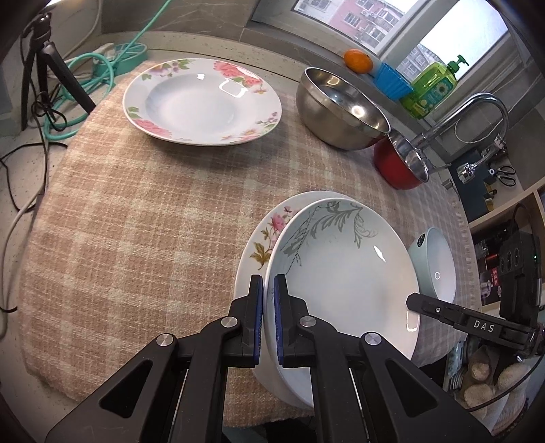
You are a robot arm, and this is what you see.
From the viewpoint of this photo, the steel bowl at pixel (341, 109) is 19.4 cm away.
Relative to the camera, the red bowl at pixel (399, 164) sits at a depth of 25.3 cm.
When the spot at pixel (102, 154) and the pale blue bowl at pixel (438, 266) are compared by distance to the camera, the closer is the spot at pixel (102, 154).
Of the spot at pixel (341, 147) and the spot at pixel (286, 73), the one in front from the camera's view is the spot at pixel (341, 147).
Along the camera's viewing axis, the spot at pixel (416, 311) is 16.1 cm out.
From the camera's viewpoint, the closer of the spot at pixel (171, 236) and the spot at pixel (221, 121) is the spot at pixel (171, 236).
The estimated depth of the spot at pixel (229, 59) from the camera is 34.2 cm.
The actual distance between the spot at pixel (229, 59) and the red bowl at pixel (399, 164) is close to 39.7 cm.
